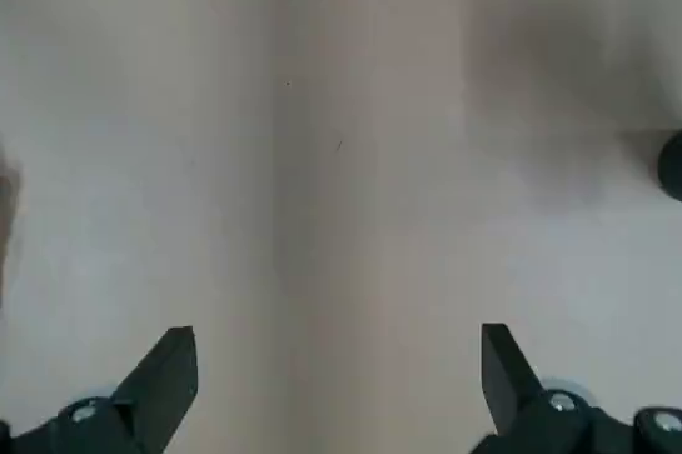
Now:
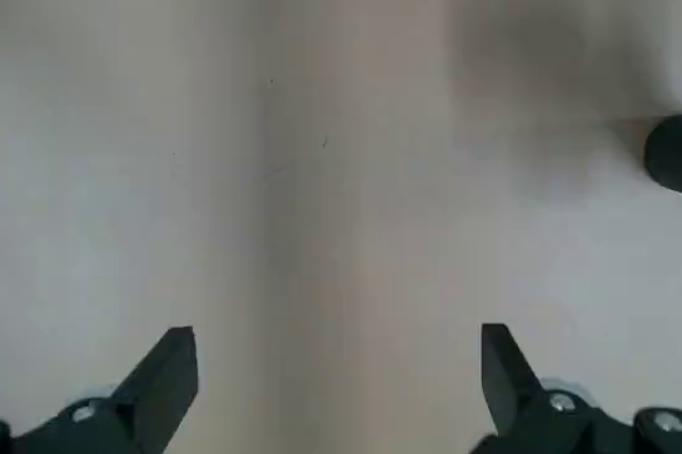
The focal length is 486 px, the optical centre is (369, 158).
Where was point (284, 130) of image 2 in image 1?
[298, 133]
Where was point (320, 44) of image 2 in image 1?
[337, 48]
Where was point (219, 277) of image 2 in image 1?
[229, 278]
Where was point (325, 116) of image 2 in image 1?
[340, 121]
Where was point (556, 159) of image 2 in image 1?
[569, 169]
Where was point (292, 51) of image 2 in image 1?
[308, 55]
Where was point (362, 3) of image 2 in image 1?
[380, 8]
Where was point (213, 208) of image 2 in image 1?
[225, 209]
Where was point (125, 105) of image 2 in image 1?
[140, 104]
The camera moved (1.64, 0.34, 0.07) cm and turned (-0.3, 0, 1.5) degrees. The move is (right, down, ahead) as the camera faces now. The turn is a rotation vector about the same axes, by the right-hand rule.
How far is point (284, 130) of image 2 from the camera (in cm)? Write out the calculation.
Same point in image 1: (298, 133)
Lens distortion: small
With the camera's turn undone = (298, 133) rotated by (0.3, 0, -1.5) degrees = (297, 132)
Shift in x = 297 - 284 = 13 px
Pixels from centre = 297 - 369 = -72 px
Depth = (focal length · move right - pixels from centre · move ahead) / shift = (486 · 1.64 - (-72) · 0.07) / 13 = (797.04 - (-5.04)) / 13 = 802.08 / 13 = 61.7 cm
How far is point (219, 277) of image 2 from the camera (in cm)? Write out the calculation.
Same point in image 1: (229, 278)
Lens distortion: small
With the camera's turn undone = (229, 278) rotated by (0.3, 0, -1.5) degrees = (232, 279)
Shift in x = 232 - 219 = 13 px
Pixels from centre = 232 - 369 = -137 px
Depth = (focal length · move right - pixels from centre · move ahead) / shift = (486 · 1.64 - (-137) · 0.07) / 13 = (797.04 - (-9.59)) / 13 = 806.63 / 13 = 62.0 cm
